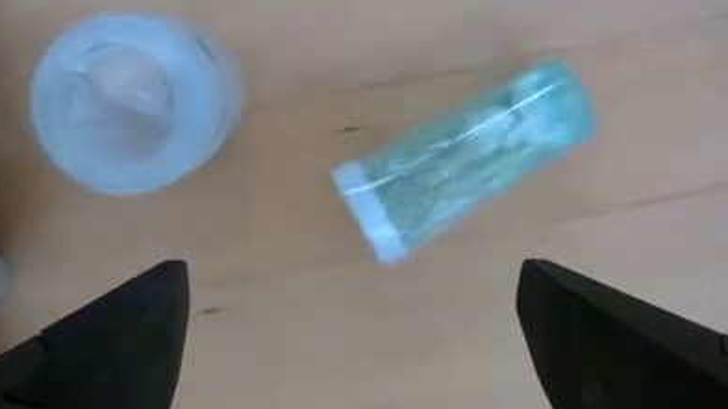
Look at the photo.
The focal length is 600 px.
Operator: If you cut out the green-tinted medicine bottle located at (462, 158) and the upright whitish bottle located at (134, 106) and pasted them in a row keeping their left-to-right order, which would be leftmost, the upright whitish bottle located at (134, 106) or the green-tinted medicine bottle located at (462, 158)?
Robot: the upright whitish bottle
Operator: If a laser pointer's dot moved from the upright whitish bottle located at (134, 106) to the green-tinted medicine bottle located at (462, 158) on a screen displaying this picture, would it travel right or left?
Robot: right
